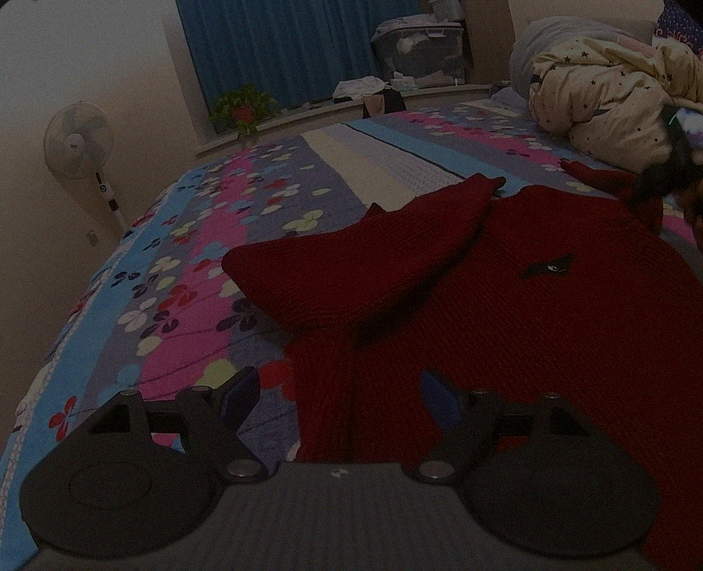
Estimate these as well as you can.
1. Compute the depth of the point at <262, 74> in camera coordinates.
~2.00 metres
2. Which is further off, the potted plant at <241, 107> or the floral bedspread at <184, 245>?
the potted plant
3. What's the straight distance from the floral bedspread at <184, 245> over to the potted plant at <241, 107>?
~1.63 metres
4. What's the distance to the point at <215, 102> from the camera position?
~1.73 metres
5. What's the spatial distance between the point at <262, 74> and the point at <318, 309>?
~2.48 metres
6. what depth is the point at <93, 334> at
~0.39 metres
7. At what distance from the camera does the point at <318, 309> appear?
~0.25 metres
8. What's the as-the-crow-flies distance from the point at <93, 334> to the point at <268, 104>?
~1.95 metres
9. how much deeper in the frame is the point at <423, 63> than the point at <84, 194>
~0.26 metres
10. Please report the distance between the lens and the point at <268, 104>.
~1.84 metres
